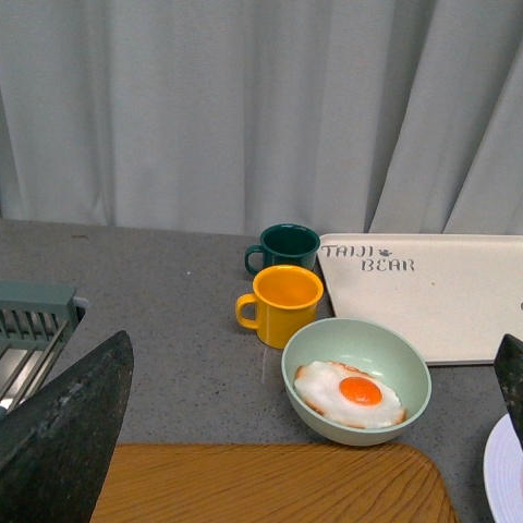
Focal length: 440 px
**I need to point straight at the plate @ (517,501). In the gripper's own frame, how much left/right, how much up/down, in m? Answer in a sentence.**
To line the gripper up with the plate @ (517,501) in its own frame, it should move 0.179 m right and 0.254 m down.

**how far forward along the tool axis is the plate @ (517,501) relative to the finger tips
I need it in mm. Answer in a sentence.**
The plate @ (517,501) lies ahead of the gripper tips, along the gripper axis, by 117 mm.

